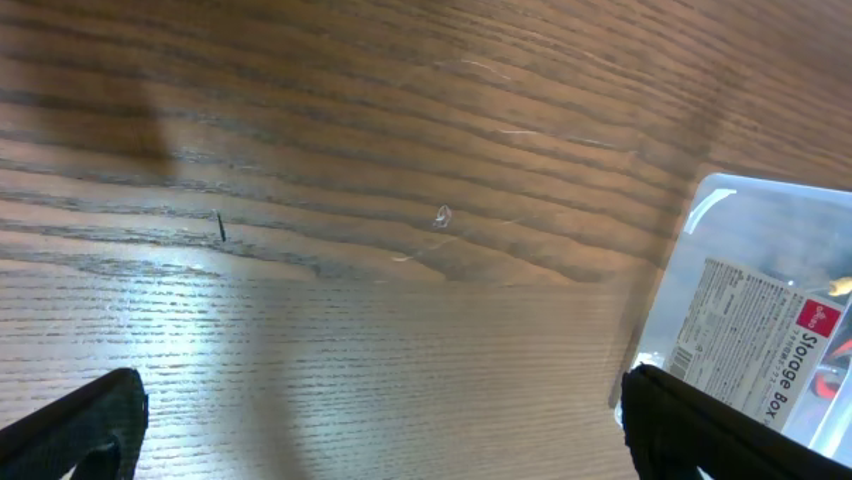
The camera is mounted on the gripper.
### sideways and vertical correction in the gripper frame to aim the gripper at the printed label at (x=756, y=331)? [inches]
The gripper should go 6.4 inches to the right and 2.5 inches down.

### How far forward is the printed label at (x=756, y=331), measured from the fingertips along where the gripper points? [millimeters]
Something like 96 millimeters.

